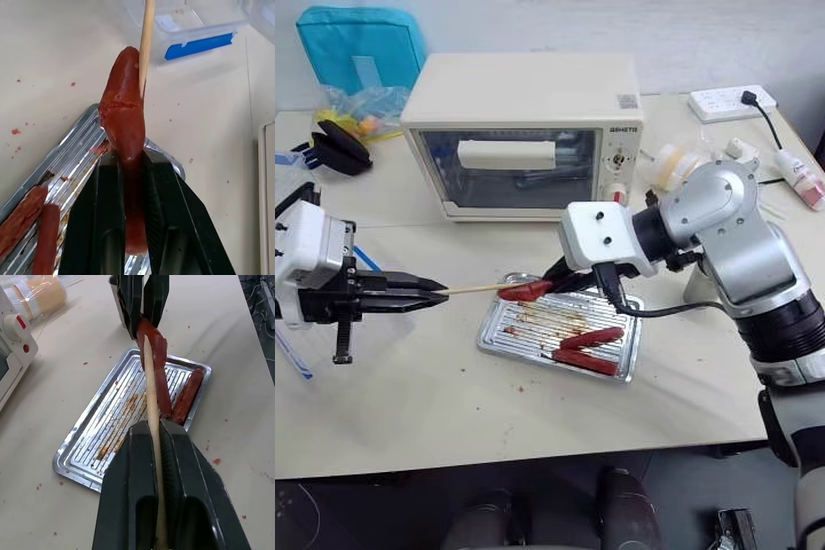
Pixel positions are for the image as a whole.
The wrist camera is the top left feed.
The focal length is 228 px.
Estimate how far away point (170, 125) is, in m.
0.29
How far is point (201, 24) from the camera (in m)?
0.41
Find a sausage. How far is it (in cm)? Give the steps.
Position in the image: (124, 123)
Edges: (117, 57), (129, 253)
Size in pixels = √((129 - 117)² + (253 - 57)²) = 196 px
Real size ≈ 7.9 cm
Depth = focal length · real size / size in pixels = 228 · 7.9 / 196 = 9.2 cm
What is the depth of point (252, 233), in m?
0.28
